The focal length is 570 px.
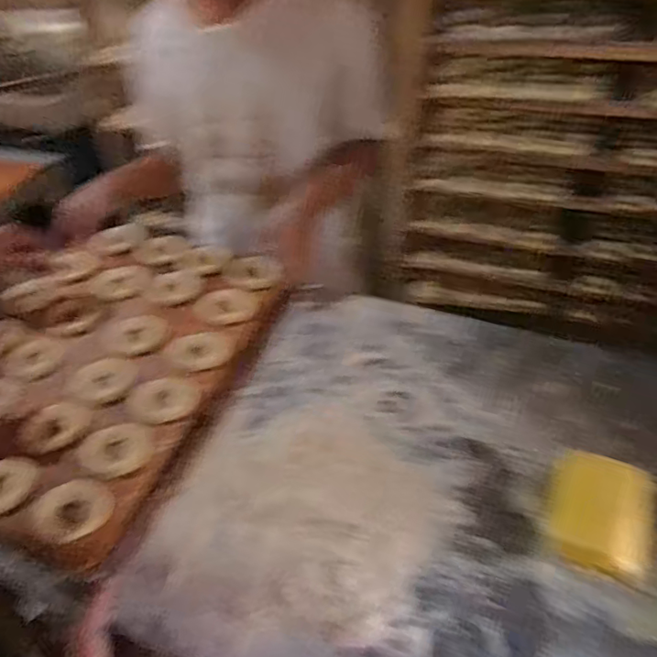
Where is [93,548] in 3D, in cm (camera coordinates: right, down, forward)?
(-28.1, 26.2, 63.3)

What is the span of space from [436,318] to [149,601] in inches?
25.03

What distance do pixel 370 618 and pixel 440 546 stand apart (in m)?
0.118

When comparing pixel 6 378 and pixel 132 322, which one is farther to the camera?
pixel 132 322

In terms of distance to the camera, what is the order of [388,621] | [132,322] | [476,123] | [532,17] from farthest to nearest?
1. [476,123]
2. [532,17]
3. [132,322]
4. [388,621]

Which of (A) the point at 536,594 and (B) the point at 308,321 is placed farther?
(B) the point at 308,321

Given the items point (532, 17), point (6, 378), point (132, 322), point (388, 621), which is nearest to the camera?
point (388, 621)

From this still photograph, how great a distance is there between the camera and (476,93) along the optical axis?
5.386 ft

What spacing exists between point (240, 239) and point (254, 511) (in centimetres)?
60.8

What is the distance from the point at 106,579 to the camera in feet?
2.018

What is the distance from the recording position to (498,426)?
0.777 metres

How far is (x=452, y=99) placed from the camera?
166.0 cm

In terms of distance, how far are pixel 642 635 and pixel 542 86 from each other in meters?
1.396

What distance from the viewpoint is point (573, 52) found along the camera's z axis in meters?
1.519

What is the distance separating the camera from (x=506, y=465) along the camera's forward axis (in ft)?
2.365

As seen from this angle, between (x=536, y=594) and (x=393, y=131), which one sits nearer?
(x=536, y=594)

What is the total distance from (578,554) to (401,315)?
45.4 centimetres

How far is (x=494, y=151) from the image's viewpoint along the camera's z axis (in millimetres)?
1701

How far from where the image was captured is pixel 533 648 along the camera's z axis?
573 mm

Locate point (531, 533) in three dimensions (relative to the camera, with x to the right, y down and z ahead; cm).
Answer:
(23.2, 23.8, 65.7)

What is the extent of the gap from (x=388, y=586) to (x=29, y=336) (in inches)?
27.48

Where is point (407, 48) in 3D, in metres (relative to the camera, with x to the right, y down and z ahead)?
(0.193, -0.705, 1.525)

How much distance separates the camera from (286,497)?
2.274 feet
